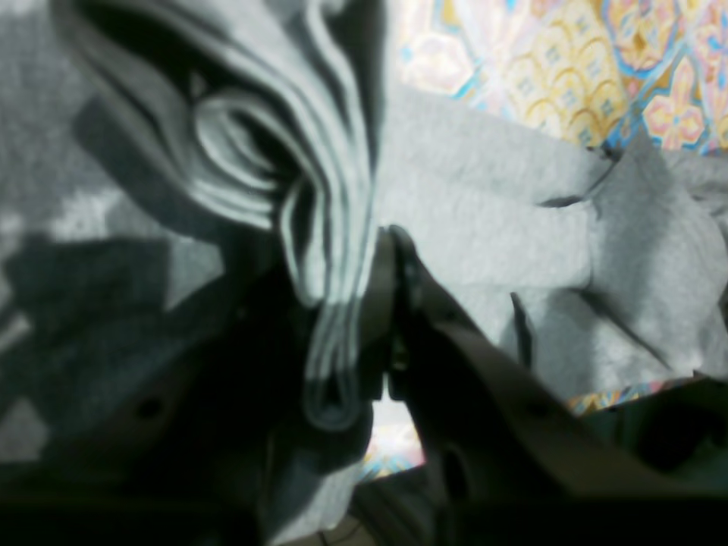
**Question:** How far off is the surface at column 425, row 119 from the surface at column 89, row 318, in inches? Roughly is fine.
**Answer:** Approximately 6 inches

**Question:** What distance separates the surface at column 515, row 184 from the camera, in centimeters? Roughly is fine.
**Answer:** Approximately 22 centimeters

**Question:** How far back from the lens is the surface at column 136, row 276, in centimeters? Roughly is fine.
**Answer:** Approximately 13 centimeters

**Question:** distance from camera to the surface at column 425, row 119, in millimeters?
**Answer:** Approximately 192 millimeters

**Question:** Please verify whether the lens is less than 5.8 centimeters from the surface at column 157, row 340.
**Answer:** Nope

